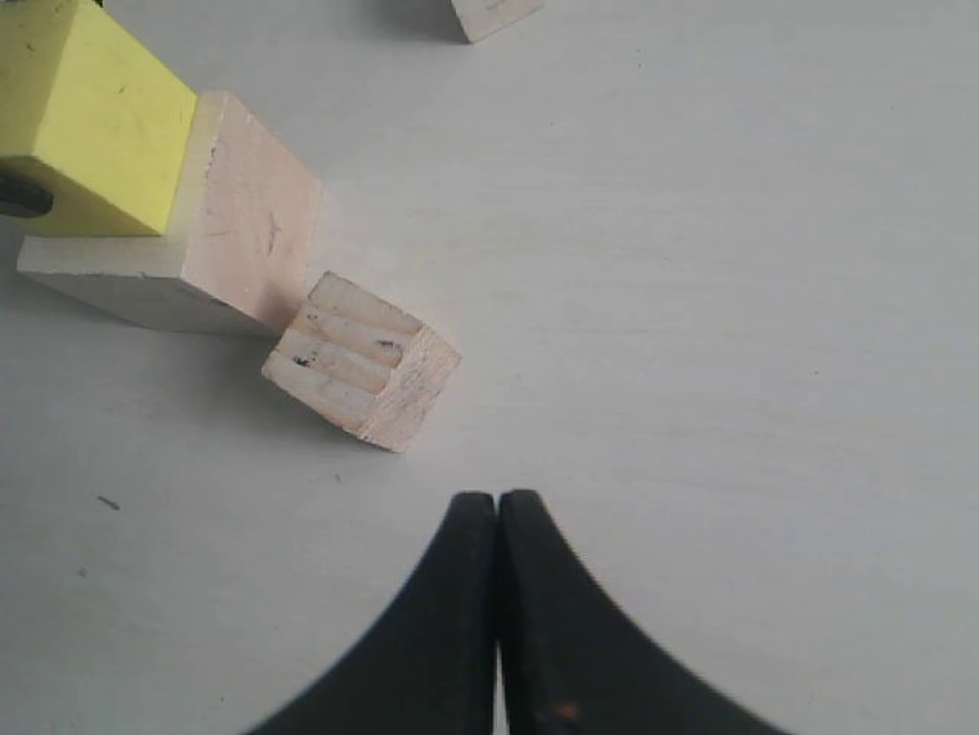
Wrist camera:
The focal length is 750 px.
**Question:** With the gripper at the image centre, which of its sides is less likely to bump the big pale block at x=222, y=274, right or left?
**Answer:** right

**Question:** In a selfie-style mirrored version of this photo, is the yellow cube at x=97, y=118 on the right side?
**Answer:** yes

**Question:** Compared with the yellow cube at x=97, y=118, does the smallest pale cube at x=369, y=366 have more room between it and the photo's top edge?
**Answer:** yes

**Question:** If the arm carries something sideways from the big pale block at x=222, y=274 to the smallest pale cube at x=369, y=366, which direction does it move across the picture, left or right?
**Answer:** right

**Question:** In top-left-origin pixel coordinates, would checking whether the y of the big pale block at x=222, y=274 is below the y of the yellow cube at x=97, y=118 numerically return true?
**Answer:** no

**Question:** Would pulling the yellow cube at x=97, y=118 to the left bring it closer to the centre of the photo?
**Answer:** no

